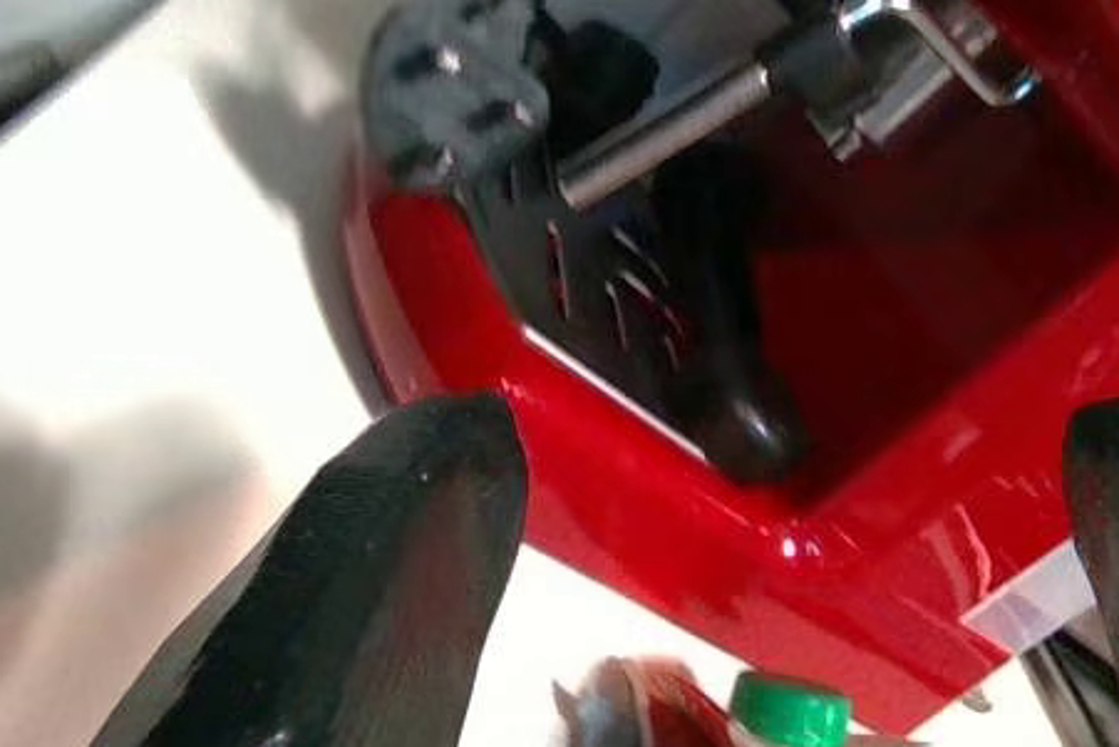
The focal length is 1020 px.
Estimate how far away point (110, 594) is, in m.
0.17
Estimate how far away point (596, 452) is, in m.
0.26
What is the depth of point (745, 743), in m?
0.23
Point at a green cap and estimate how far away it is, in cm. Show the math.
Pixel: (800, 715)
Endpoints: (730, 702), (846, 727)
Apparent span = √((846 - 730)² + (727 - 702)²) = 119 px
Physical span ≈ 3.1 cm
Depth = focal length · physical span / apparent span = 1020 · 3.1 / 119 = 26.6 cm
